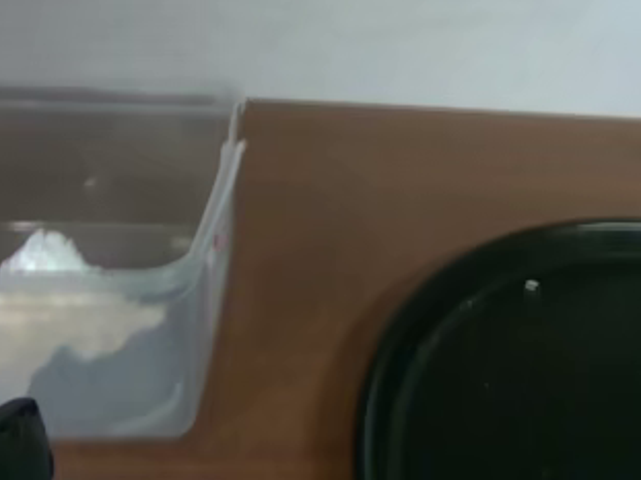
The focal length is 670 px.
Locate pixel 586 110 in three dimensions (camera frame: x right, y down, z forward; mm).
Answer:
(250, -122, 603)

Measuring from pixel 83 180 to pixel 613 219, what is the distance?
0.330 m

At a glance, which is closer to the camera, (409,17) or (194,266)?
(194,266)

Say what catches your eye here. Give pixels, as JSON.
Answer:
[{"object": "tub", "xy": [192, 235]}]

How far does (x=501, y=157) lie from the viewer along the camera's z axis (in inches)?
20.91

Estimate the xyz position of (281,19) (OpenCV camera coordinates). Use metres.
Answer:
(-0.033, -0.192, 0.575)

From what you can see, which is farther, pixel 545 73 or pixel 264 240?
pixel 545 73

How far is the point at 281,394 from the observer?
325 mm

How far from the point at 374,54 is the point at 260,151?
0.147 m

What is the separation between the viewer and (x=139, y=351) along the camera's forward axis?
259mm

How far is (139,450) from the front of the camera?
0.978 ft

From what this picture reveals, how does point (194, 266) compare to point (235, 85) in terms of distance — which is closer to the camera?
point (194, 266)

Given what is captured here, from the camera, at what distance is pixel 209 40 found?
0.590m

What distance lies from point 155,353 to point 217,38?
0.396 meters

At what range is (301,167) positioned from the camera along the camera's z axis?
508 millimetres

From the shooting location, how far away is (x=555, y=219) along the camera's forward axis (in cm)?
45.6

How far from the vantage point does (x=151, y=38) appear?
59.3 cm

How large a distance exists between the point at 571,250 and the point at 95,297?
0.286 metres
